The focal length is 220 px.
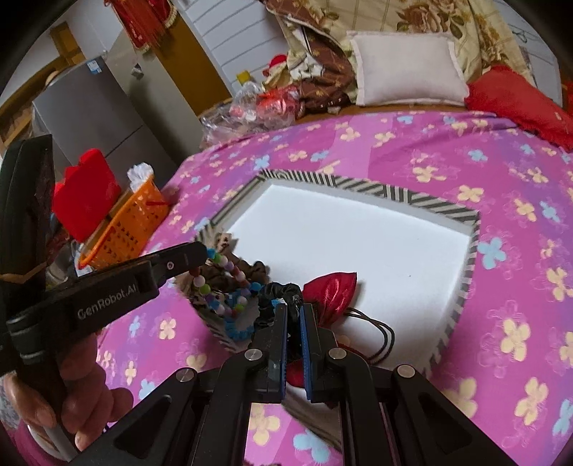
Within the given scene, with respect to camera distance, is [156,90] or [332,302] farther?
[156,90]

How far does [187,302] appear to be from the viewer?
29.3cm

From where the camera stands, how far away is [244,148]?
0.62 meters

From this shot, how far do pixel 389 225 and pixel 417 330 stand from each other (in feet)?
0.39

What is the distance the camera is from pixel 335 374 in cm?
6.9

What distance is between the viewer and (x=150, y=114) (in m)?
1.20

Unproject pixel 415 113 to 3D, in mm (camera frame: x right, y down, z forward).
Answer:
(291, -324, 368)

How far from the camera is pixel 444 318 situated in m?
0.14

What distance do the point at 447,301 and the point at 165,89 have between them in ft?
5.71

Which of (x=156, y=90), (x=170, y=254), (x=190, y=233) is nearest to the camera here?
(x=170, y=254)

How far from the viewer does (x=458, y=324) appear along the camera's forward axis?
139 millimetres

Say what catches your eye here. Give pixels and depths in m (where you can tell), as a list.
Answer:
- beads (229, 283): 0.245 m
- shiny red pouch (333, 287): 0.178 m
- orange basket (133, 222): 0.459 m
- black scrunchie (276, 290): 0.141 m
- black cord (393, 336)

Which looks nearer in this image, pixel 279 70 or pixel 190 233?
pixel 190 233

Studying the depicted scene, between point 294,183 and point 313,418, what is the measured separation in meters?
0.31

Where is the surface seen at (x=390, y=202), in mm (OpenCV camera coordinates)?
(116, -60, 228)

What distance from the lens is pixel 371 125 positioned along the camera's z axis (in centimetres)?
38.9

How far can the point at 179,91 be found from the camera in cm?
100.6

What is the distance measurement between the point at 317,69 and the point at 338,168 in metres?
0.62
